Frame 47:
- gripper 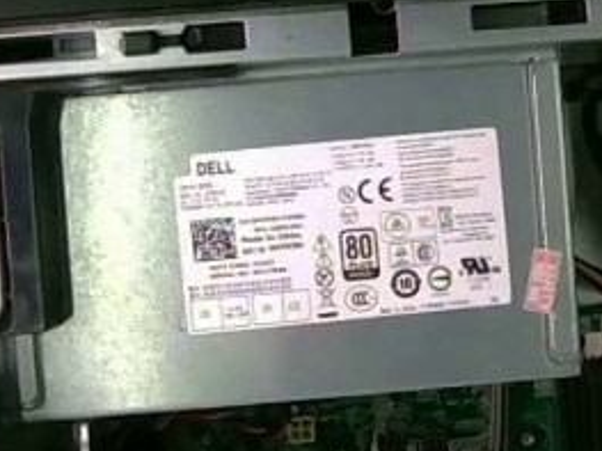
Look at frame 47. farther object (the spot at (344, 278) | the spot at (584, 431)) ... The spot at (584, 431)
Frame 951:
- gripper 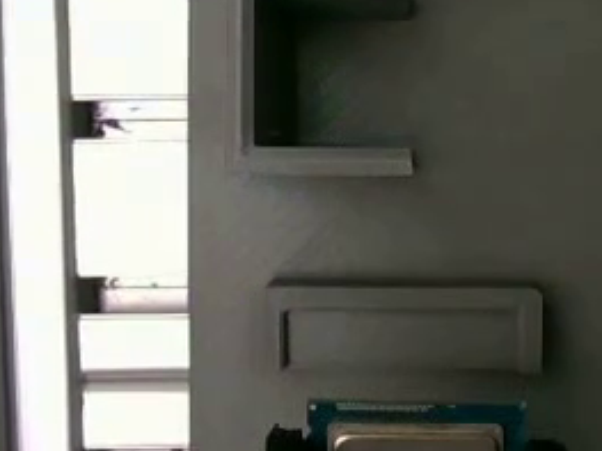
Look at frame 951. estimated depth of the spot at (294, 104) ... 19.3cm
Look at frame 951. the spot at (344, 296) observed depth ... 19.0cm
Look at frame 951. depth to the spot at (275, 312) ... 19.1cm
